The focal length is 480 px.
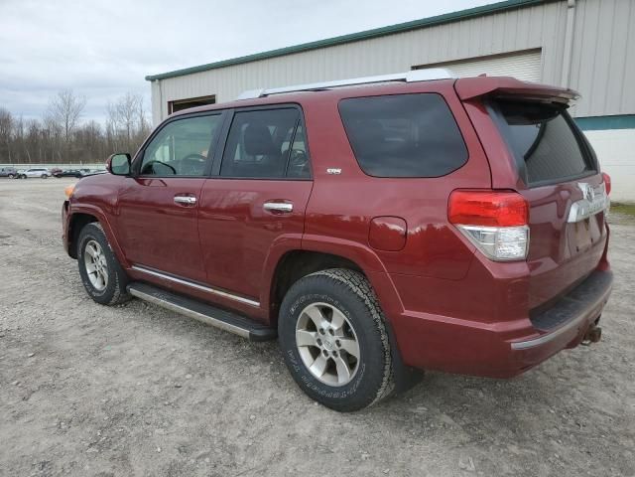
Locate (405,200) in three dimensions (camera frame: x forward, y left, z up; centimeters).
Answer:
(241, -44, 19)

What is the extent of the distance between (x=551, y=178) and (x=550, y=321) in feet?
2.44

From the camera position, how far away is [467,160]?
7.52 feet

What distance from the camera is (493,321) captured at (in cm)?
220

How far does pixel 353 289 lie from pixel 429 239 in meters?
0.54

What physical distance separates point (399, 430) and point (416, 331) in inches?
25.7

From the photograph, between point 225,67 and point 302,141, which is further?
point 225,67

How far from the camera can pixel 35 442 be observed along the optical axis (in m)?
2.55

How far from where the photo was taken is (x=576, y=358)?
11.6 ft

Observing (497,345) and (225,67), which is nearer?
(497,345)

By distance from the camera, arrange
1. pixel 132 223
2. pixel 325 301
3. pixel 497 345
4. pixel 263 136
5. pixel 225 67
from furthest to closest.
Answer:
1. pixel 225 67
2. pixel 132 223
3. pixel 263 136
4. pixel 325 301
5. pixel 497 345

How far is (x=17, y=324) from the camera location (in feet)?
14.1

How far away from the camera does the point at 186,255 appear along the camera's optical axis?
12.2ft

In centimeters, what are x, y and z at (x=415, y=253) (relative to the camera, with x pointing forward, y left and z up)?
(234, -47, -7)

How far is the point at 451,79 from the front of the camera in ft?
8.16

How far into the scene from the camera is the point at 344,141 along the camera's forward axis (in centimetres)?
278

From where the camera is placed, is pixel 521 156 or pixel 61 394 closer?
pixel 521 156

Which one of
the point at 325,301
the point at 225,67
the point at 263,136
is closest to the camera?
the point at 325,301

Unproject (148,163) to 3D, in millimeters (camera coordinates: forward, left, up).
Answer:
(4156, 1451, 643)

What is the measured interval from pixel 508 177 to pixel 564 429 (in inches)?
58.5

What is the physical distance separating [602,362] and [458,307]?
6.30ft

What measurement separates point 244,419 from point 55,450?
98 centimetres

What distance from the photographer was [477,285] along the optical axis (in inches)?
86.4
